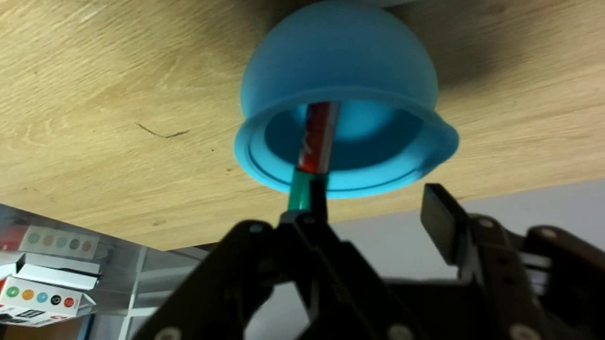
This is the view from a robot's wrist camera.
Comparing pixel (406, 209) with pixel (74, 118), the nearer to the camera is pixel (74, 118).
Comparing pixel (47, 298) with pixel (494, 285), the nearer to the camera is pixel (494, 285).
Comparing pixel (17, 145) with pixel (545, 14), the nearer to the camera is pixel (545, 14).
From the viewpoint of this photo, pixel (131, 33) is 196 mm away.
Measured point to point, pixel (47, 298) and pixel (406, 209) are 784 mm apart.
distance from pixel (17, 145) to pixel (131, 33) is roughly 190 mm
